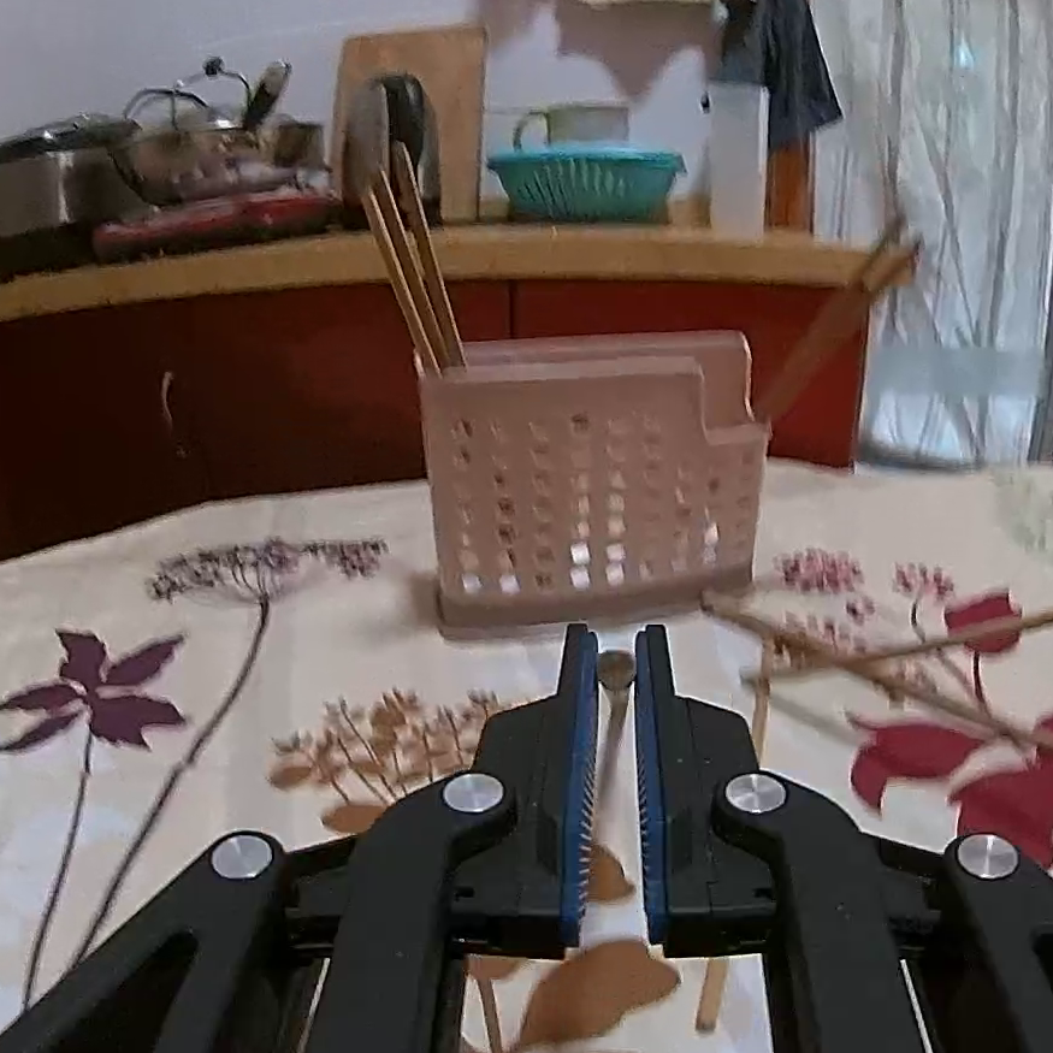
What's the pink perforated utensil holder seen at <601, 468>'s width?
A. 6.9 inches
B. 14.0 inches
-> A.
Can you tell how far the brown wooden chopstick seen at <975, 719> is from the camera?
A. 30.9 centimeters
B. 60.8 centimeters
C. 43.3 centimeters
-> A.
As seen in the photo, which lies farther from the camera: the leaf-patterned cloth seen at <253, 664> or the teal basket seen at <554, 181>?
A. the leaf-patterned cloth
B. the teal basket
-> B.
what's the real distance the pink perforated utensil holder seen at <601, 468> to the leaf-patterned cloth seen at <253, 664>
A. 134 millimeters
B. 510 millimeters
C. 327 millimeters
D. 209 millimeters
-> D.
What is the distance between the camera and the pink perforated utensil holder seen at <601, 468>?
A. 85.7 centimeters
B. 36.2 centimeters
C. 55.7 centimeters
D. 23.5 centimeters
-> B.
